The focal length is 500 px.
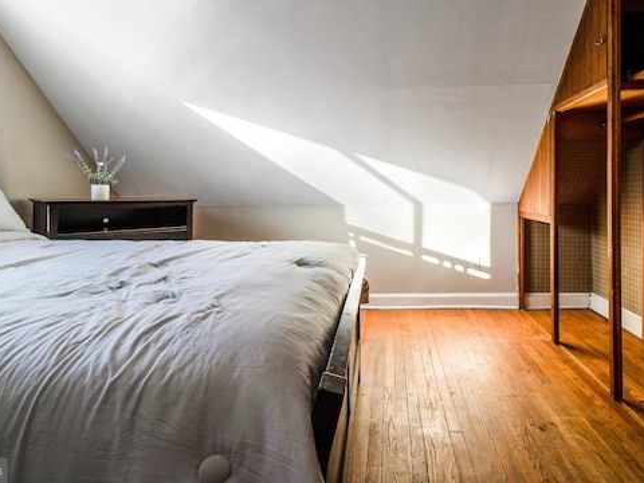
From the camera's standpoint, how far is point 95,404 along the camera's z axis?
838 millimetres

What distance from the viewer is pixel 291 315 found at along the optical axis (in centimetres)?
108

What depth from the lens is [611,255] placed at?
216 centimetres

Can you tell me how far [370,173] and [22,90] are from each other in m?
2.41

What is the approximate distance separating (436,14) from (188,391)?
236cm

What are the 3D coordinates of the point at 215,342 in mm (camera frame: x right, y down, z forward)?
(-195, 187, 934)

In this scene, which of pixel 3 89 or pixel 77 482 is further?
pixel 3 89

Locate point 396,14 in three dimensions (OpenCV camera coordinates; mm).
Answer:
(391, -1186, 2578)

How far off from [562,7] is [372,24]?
0.97m

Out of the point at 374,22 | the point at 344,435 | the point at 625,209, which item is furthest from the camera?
the point at 625,209

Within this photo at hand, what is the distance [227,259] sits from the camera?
1.91 m

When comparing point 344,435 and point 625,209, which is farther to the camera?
point 625,209

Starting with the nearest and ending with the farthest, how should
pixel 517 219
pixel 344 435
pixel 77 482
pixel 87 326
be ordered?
pixel 77 482 < pixel 87 326 < pixel 344 435 < pixel 517 219

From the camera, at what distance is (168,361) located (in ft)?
2.92

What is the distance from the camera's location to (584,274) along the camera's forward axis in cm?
376

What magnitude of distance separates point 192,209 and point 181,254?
6.17 ft

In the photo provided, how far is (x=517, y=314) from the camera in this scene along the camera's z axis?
12.0ft

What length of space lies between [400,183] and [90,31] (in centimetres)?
222

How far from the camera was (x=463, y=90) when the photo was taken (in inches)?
116

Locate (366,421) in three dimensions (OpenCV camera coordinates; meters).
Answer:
(0.19, 0.75, 2.06)

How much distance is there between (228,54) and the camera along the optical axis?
117 inches

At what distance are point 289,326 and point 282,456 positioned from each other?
27 cm

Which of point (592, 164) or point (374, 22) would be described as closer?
point (374, 22)
